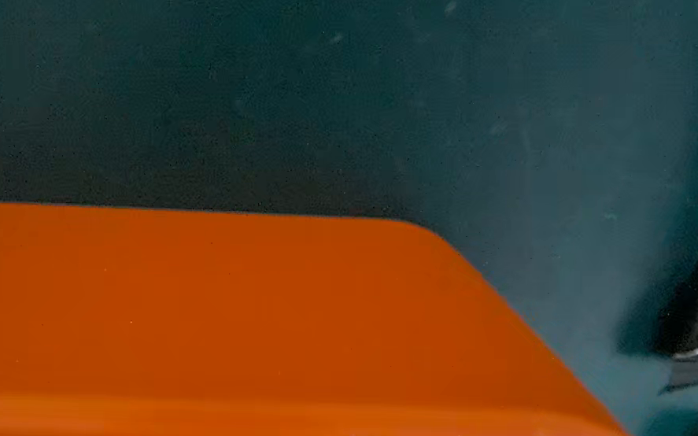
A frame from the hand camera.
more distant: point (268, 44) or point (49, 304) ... Point (268, 44)
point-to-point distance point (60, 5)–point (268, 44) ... 3.4 centimetres
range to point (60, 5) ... 7.9 centimetres
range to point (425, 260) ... 8.6 centimetres
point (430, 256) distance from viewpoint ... 8.8 centimetres
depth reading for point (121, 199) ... 8.9 centimetres
